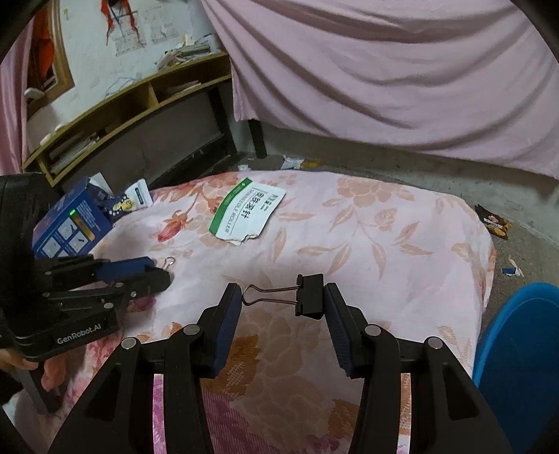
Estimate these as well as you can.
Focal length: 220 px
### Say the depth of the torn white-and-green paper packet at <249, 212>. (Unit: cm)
19.9 cm

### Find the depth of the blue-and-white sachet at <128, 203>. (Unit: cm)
26.4 cm

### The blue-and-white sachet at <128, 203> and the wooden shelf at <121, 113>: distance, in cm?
85.6 cm

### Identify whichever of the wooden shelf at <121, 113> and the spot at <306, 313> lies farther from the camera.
the wooden shelf at <121, 113>

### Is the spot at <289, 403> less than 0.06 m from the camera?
nope

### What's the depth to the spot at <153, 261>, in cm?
19.1 cm

